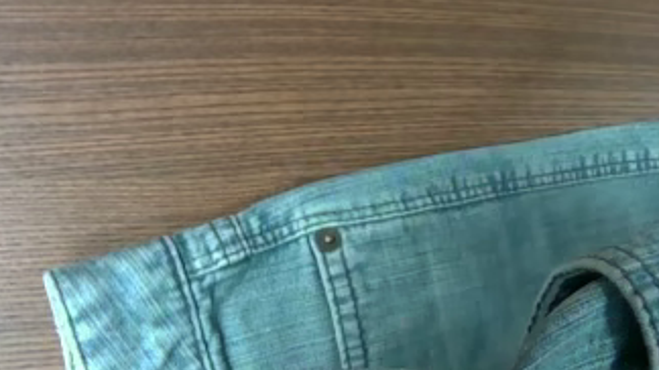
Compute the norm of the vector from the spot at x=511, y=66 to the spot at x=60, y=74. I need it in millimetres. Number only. 171
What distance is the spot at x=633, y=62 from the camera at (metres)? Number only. 0.285
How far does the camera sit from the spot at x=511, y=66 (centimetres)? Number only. 27.5
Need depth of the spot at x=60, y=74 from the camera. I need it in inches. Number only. 9.7
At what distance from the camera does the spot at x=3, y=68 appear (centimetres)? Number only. 24.4
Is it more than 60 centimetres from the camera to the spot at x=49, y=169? No.
